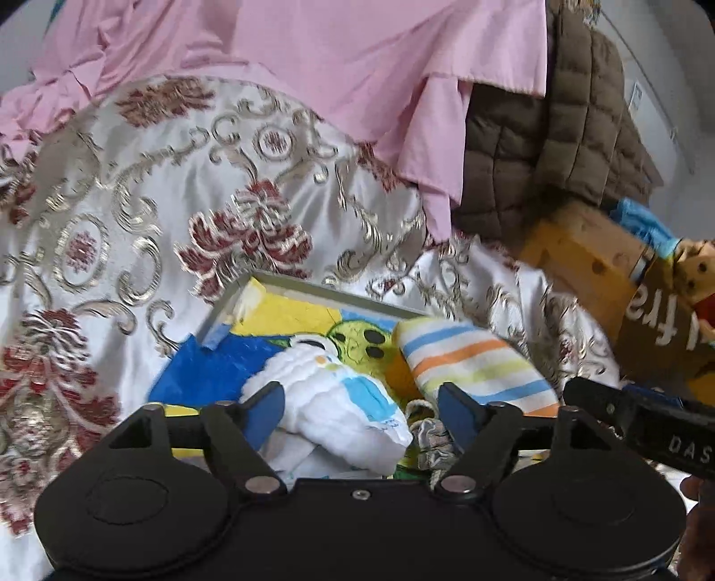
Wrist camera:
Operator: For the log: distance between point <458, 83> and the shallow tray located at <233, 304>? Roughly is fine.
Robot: 59 cm.
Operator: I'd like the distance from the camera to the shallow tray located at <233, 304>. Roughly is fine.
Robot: 33 cm.
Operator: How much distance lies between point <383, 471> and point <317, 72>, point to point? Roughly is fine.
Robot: 85 cm.
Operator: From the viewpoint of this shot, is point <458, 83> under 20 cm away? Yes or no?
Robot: No.
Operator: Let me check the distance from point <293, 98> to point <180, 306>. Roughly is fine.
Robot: 42 cm.
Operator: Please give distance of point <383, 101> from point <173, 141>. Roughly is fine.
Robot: 57 cm.
